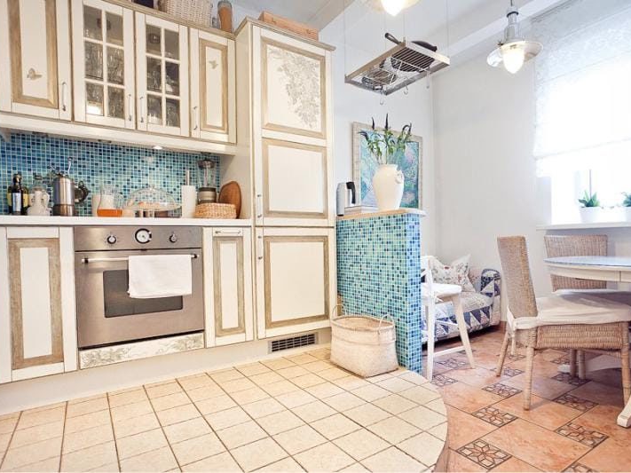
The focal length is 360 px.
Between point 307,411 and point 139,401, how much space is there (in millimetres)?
874

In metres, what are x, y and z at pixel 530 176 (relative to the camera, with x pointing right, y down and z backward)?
(2.03, -0.57, -3.39)

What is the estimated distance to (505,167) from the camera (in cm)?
360

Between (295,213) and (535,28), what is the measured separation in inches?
114

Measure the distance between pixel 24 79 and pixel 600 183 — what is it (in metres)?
4.11

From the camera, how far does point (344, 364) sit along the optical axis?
2197mm

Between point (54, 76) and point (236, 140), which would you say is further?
point (236, 140)

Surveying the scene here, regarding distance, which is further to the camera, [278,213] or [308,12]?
[308,12]

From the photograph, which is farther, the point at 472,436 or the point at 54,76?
the point at 54,76

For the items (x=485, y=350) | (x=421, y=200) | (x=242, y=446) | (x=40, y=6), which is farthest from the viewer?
(x=421, y=200)

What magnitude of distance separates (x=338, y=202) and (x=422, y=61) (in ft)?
3.78

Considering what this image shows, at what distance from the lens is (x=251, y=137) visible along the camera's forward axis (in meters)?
2.40

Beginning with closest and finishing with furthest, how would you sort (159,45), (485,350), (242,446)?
(242,446) < (159,45) < (485,350)

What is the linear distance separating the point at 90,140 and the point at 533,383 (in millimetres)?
3266

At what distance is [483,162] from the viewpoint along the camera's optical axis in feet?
12.5

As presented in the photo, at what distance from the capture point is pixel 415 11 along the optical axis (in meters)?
3.15

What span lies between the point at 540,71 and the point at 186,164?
3.21 metres

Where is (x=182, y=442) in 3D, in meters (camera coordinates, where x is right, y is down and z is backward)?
(-0.53, 0.83, -1.44)

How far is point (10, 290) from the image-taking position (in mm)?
1724

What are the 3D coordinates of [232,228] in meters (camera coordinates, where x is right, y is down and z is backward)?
(-0.53, -0.05, -2.32)

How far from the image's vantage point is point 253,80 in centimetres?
240

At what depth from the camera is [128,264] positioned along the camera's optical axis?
6.58 ft

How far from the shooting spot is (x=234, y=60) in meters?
2.57
